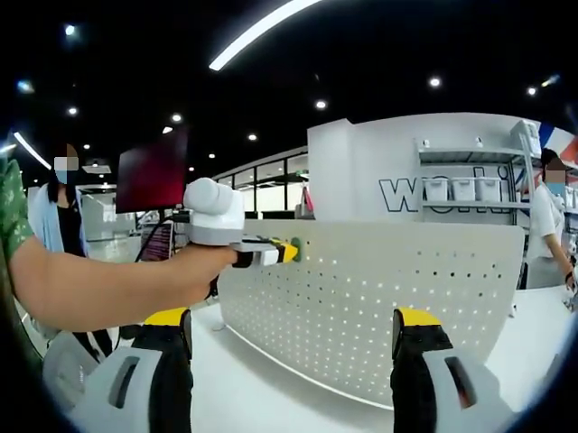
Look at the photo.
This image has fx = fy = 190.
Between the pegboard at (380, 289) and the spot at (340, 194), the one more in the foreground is the pegboard at (380, 289).
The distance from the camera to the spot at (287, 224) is 0.35 meters.
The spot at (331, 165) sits 2.68 meters from the camera.
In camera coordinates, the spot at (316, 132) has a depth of 2.81 meters.
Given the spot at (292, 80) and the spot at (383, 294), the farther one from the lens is the spot at (292, 80).
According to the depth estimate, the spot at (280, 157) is 4.27 meters from the camera.
